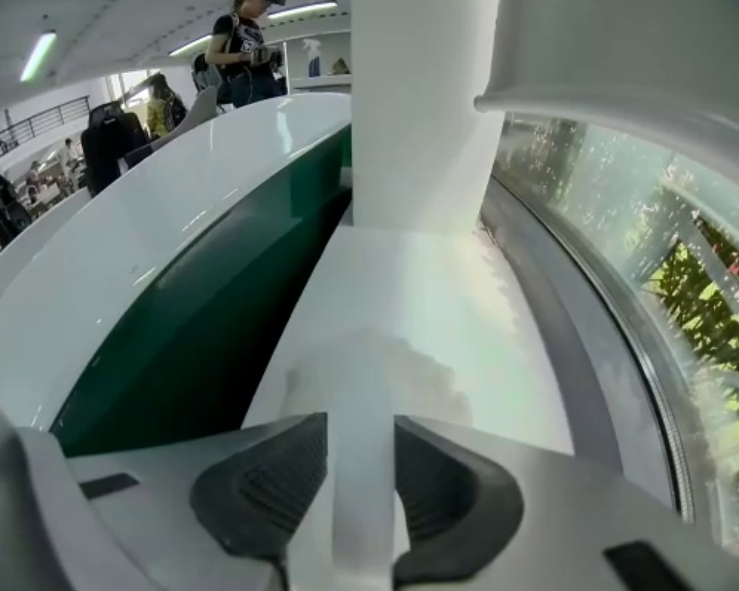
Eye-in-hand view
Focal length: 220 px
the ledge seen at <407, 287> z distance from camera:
0.251 meters
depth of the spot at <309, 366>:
0.181 meters
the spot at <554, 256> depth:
0.238 meters
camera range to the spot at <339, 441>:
0.139 meters
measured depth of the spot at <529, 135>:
0.441 meters
